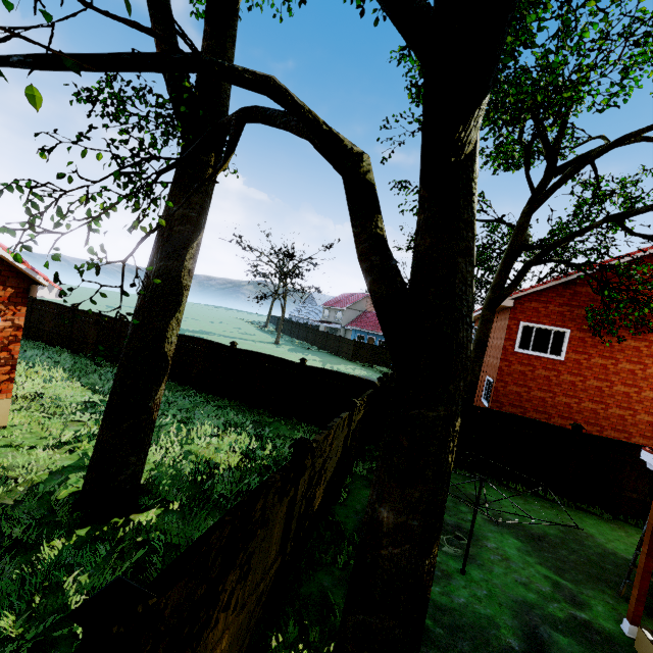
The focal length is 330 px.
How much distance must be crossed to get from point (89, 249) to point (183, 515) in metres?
5.46

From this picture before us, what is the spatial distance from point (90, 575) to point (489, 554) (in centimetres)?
749

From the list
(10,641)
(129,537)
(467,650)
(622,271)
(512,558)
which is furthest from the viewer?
(622,271)

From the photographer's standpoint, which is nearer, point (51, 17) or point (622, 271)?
point (51, 17)

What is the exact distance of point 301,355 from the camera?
110 feet

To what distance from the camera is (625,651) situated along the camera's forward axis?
528 centimetres

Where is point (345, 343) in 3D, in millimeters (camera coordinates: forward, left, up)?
(38094, -2202, -1964)

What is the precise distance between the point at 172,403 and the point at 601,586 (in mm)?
13109

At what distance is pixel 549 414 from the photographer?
48.8ft

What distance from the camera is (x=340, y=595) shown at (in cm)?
530

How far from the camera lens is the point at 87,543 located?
543 centimetres

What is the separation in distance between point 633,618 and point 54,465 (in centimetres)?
1156

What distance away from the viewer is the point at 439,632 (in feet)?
16.4

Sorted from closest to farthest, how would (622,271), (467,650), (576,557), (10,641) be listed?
(10,641) < (467,650) < (576,557) < (622,271)

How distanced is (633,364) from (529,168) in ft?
31.2

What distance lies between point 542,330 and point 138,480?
1655cm

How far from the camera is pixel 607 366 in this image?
1427 cm

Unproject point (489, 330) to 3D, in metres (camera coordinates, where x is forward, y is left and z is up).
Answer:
(13.46, -6.71, -0.15)

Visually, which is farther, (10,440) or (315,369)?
(315,369)

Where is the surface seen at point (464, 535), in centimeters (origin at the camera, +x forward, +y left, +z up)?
(762, -323, -487)

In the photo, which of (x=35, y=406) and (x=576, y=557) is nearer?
(x=576, y=557)

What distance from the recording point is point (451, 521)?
8.07 meters

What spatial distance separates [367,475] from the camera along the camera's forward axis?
9.66 meters
